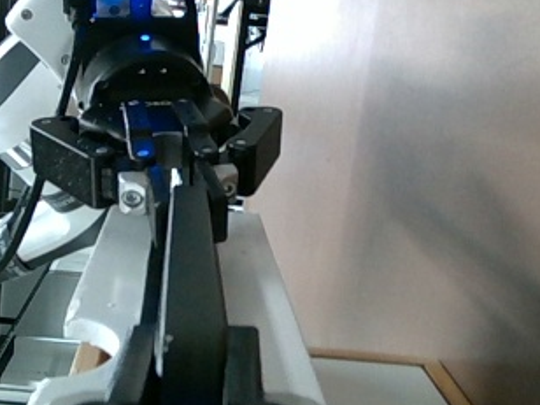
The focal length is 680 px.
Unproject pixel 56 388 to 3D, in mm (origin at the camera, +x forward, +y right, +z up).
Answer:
(143, -44, -38)

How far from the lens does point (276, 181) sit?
3.528ft

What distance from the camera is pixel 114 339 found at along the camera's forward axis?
0.221m

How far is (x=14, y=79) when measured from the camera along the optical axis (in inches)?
17.50

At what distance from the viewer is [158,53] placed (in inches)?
12.82

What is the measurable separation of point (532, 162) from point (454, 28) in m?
0.136

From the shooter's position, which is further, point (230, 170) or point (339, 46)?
point (339, 46)

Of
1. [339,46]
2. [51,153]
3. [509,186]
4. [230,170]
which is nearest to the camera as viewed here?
[230,170]

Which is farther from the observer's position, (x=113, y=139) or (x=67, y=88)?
(x=67, y=88)

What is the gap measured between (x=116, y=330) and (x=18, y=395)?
1407 millimetres

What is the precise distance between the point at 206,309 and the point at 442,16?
0.353 metres

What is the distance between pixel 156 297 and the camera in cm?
20.9

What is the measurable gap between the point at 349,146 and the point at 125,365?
1.760ft

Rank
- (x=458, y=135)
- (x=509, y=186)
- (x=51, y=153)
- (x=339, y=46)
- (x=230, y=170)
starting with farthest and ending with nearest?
(x=339, y=46), (x=458, y=135), (x=509, y=186), (x=51, y=153), (x=230, y=170)

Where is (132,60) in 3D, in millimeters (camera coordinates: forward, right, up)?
(321, -67, 69)

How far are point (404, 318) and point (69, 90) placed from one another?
0.276 meters

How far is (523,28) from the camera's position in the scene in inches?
13.56

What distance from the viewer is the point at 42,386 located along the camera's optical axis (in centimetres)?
14.4

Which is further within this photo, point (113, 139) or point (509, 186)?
point (509, 186)

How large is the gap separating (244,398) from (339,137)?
586mm

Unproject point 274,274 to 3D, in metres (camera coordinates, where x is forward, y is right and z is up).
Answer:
(0.237, 0.001, -0.024)

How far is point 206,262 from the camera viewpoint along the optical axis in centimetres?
18.2

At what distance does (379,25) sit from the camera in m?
0.600
